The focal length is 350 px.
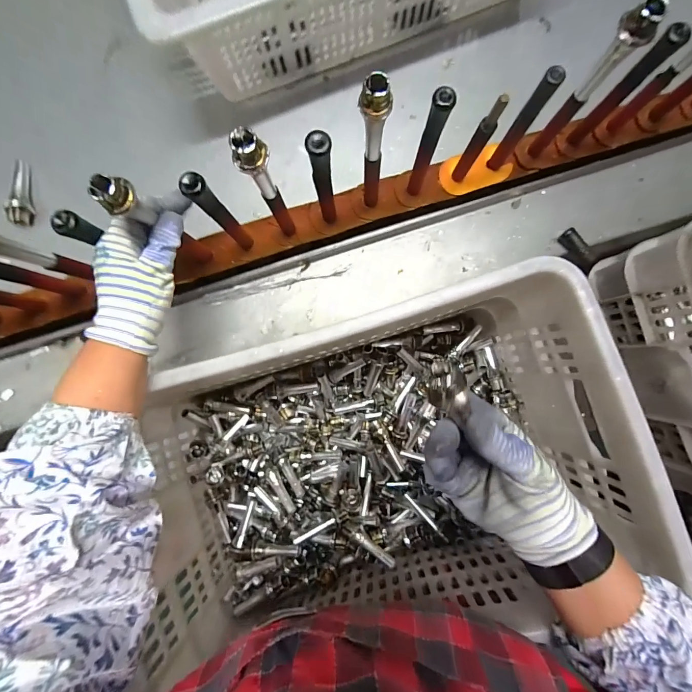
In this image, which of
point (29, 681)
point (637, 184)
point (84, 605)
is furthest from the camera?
point (637, 184)

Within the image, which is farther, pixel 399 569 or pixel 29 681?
pixel 399 569

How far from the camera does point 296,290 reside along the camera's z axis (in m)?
0.439

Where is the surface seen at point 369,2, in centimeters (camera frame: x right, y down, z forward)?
(2.8, -39.1, 39.1)

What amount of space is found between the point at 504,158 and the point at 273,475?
528 millimetres

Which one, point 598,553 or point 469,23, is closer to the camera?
point 598,553

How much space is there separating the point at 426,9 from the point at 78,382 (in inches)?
22.40

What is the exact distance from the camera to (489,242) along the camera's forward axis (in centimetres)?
43.8

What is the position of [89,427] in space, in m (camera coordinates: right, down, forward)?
(-0.192, 0.061, 0.268)

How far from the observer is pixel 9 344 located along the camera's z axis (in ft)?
1.454

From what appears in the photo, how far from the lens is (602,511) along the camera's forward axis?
0.395 meters

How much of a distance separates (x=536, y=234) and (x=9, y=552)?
1.872 feet

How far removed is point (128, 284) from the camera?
11.50 inches

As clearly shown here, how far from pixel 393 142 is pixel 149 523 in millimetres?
499

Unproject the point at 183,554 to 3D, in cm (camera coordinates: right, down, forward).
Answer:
(-21.1, 27.1, 46.3)

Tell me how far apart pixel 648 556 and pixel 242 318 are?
50.0 centimetres

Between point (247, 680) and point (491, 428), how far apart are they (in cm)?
21.7

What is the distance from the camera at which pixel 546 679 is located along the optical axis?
0.703 ft

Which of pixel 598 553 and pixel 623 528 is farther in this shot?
pixel 623 528

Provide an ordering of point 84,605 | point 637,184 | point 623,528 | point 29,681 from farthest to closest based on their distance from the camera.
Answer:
point 637,184, point 623,528, point 84,605, point 29,681

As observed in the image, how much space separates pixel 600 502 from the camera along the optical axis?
1.290 ft

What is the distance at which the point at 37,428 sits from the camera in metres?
0.256

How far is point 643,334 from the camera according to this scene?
0.430 m
